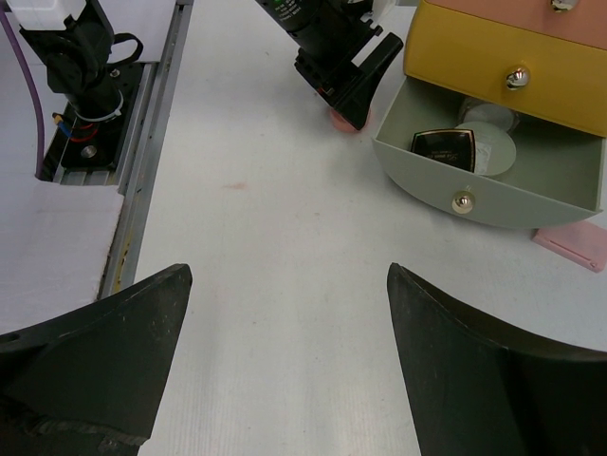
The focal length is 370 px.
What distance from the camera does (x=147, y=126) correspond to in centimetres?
51.5

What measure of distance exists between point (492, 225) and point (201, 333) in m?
0.32

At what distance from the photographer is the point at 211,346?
37.0 cm

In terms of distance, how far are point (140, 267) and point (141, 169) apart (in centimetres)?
14.1

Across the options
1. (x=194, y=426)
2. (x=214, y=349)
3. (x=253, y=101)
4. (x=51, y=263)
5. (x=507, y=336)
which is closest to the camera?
(x=507, y=336)

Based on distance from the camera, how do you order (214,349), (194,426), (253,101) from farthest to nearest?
(253,101)
(214,349)
(194,426)

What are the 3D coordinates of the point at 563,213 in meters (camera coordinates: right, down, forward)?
(0.242, -0.019, 0.342)

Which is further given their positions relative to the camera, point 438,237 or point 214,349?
point 438,237

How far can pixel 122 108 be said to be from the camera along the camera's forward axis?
1.702ft

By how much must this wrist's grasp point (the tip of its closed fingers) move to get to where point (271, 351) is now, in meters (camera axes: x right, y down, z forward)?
(-0.026, 0.099, 0.218)

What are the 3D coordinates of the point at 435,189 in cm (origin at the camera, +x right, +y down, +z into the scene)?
(13.8, -4.6, 38.6)

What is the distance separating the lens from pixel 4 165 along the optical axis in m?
0.48

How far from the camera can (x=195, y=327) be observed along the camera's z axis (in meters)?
0.38

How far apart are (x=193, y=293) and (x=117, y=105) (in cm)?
29.4

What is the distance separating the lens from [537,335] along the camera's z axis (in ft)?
0.27

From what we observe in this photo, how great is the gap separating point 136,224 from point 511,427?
17.58 inches

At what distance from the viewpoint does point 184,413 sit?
0.34 metres

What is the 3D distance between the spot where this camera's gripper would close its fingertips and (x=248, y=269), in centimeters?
26.6

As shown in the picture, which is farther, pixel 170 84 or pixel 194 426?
pixel 170 84

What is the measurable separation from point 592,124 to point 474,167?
113 millimetres

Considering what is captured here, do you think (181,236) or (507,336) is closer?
(507,336)

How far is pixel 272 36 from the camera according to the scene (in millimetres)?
599

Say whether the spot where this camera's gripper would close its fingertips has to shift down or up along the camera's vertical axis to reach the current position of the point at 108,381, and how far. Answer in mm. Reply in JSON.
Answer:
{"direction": "down", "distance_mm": 19}

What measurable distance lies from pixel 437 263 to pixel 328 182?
6.30 inches

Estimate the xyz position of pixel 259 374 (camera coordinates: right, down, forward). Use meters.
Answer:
(-0.043, 0.136, 0.357)

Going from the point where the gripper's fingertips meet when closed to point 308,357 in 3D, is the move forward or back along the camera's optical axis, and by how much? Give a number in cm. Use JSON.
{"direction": "forward", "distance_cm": 21.4}

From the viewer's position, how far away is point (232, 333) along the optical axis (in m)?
0.38
